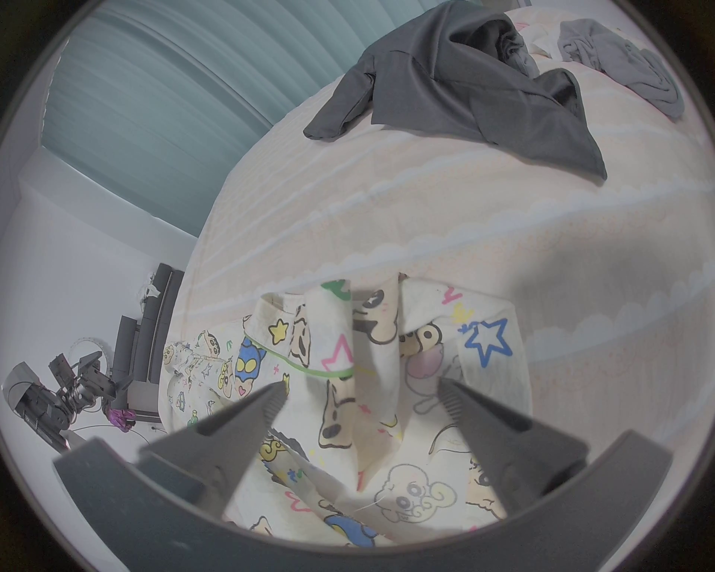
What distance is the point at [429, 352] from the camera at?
Around 10.4cm.
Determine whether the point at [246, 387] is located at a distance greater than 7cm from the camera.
Yes.
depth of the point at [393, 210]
The point at [393, 210] sits about 15.4cm away.
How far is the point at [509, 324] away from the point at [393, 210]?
12.0cm or so.
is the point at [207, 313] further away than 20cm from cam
Yes.
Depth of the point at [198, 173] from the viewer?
Somewhere near 120.6cm.
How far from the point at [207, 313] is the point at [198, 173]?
Best guess: 171.3cm.
